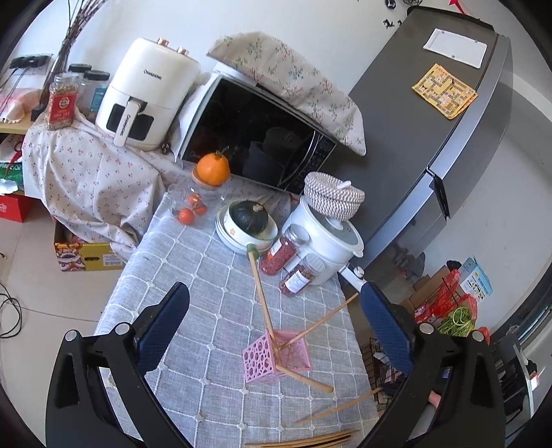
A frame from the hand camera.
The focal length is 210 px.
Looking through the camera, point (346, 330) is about 54 cm away.
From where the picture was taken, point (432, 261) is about 222 cm away.
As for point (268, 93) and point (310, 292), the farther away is point (310, 292).
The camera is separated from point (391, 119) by 69 cm.
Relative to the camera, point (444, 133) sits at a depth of 52 cm.
